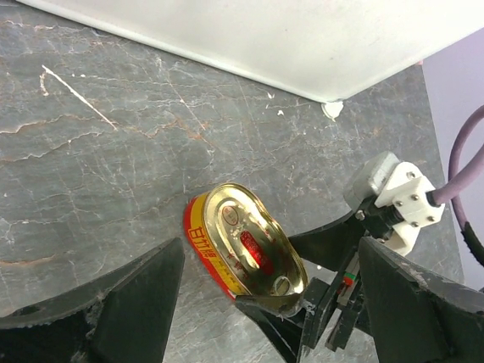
How far must you still advance to be level with the tin @ (245, 249)? Tell me briefly. About 7.8cm.
Is the tin @ (245, 249) sitting left or right of the fingertips? Tell me briefly. That's left.
